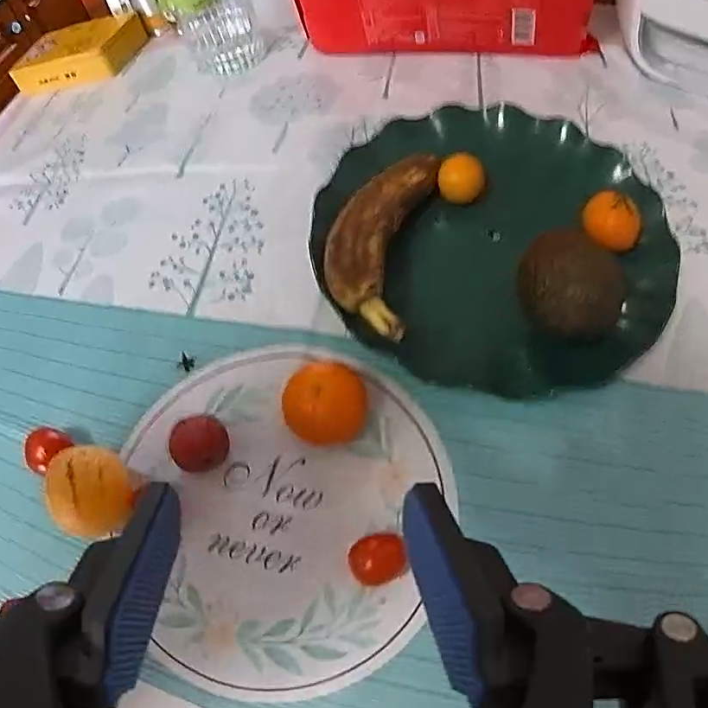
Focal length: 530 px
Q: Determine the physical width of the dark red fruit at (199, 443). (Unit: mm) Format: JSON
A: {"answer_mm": 34}
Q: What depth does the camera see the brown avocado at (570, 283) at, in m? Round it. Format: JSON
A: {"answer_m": 0.24}
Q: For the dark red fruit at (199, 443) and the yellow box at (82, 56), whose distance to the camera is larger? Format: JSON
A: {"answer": "yellow box"}
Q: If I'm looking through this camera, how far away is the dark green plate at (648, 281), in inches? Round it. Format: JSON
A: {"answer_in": 10}
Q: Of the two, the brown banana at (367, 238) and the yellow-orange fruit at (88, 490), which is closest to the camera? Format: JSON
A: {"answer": "yellow-orange fruit"}
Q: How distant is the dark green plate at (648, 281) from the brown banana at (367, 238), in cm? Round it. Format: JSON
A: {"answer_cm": 18}
